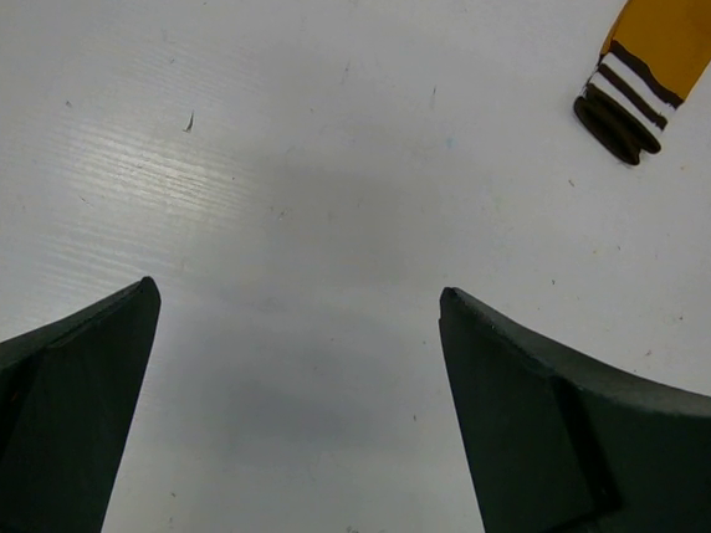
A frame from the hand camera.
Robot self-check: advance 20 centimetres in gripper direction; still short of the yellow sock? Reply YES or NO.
YES

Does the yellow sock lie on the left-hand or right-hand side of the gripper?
right

